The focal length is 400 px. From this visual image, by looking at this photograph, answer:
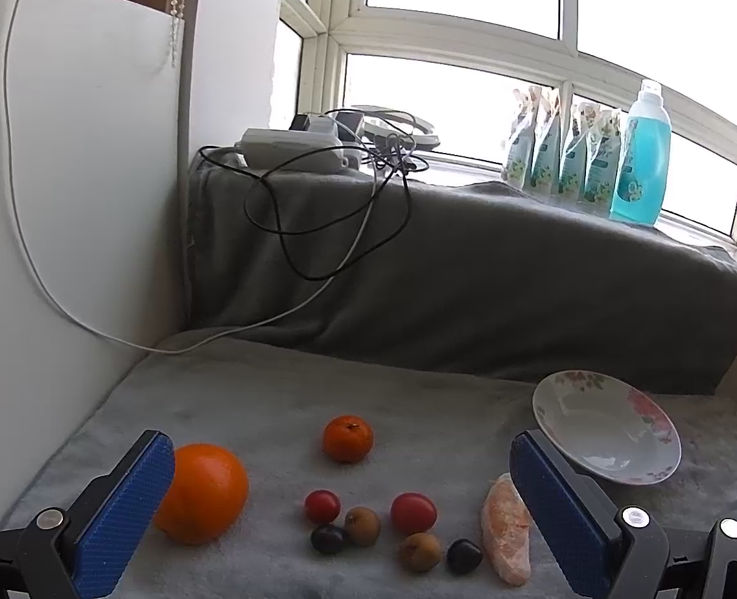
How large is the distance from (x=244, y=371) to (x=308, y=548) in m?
0.216

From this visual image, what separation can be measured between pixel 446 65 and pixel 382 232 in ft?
2.971

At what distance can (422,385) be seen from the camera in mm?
419

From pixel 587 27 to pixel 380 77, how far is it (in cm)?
70.9

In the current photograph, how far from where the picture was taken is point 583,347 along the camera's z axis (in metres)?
0.455

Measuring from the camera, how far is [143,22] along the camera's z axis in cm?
27.7

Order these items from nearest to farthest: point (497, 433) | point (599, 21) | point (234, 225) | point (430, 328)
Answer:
point (497, 433) → point (234, 225) → point (430, 328) → point (599, 21)

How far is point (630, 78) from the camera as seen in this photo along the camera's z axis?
2.997 ft

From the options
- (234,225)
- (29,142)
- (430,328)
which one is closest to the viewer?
(29,142)

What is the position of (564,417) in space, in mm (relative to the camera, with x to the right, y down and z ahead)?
(210, 121, 373)

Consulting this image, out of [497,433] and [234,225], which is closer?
[497,433]

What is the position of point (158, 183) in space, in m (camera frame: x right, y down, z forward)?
(-0.232, -0.133, 0.389)

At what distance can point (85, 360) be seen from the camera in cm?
29.9

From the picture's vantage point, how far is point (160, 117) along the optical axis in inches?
14.23

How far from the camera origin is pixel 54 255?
24.9 cm

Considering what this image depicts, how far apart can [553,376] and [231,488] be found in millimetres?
347

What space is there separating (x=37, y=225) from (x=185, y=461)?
21.2 cm

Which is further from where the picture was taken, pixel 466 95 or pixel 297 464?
pixel 466 95

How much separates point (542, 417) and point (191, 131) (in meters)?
0.498

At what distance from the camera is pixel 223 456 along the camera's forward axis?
24.1 cm

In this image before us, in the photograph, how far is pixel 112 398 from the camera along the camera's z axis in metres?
0.323

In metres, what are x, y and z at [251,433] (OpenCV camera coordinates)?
(-0.102, 0.117, 0.323)

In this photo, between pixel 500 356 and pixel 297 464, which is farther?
pixel 500 356
